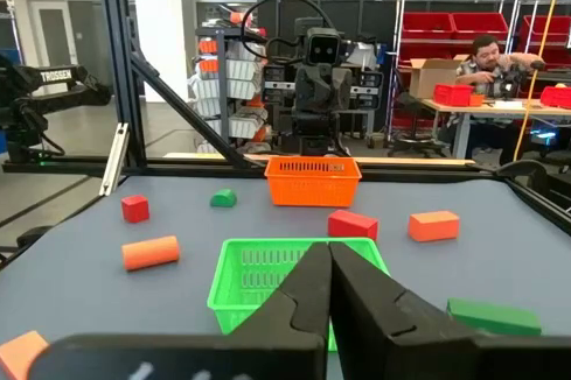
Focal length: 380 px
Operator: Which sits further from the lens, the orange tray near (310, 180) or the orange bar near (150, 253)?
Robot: the orange tray
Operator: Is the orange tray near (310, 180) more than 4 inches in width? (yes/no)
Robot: yes
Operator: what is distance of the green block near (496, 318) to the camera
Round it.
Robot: 13 inches
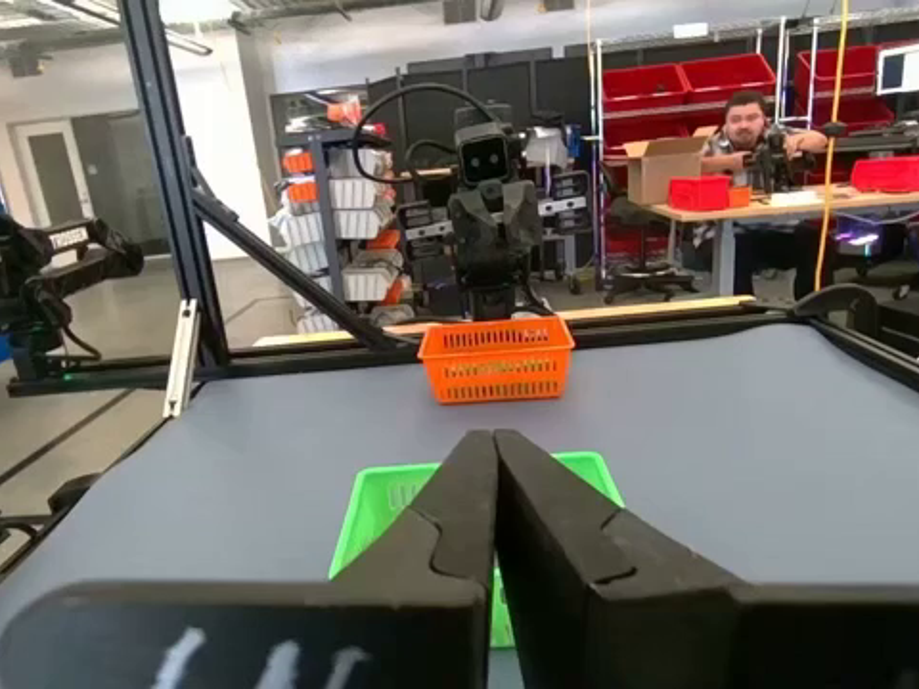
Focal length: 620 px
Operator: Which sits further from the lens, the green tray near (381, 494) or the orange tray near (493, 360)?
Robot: the orange tray
